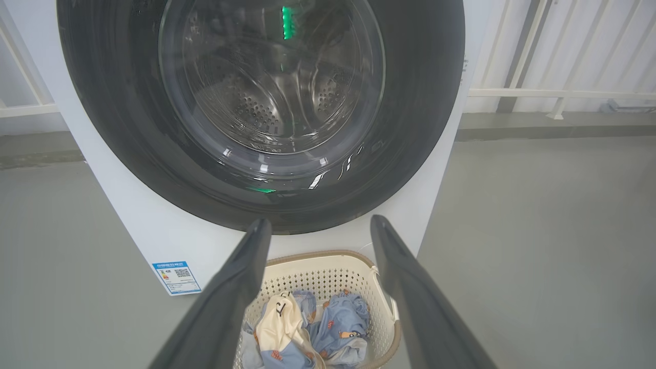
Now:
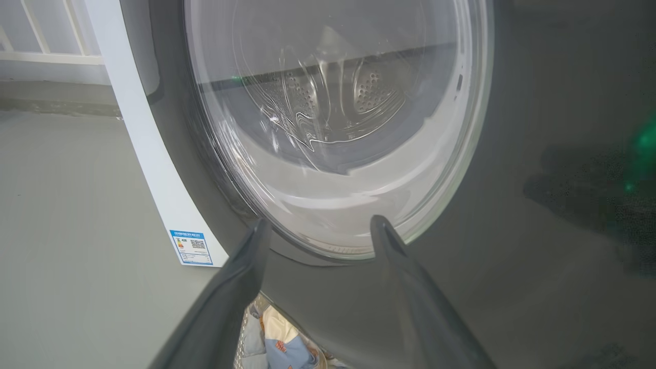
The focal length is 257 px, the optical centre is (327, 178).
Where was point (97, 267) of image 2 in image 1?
[84, 314]
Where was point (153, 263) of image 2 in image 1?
[141, 300]
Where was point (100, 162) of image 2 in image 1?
[73, 209]
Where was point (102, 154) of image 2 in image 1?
[74, 200]
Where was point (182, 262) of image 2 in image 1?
[170, 293]
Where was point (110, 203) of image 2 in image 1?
[89, 248]
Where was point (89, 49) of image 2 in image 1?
[46, 98]
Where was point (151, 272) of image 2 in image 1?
[141, 309]
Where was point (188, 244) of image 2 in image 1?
[173, 274]
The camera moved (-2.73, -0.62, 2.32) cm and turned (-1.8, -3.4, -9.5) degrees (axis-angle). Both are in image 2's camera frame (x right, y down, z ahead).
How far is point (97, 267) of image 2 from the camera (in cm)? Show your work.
Match in image 1: (84, 314)
Lens distortion: too large to triangulate
Depth by eye ≈ 52.6 cm
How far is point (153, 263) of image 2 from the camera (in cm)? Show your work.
Match in image 1: (141, 300)
Lens distortion: small
Corrected for the turn = (141, 300) rotated by (1.8, 3.4, 9.5) degrees = (150, 256)
Parallax in y = 256 - 263 = -7 px, too small to triangulate
Depth by eye ≈ 55.0 cm
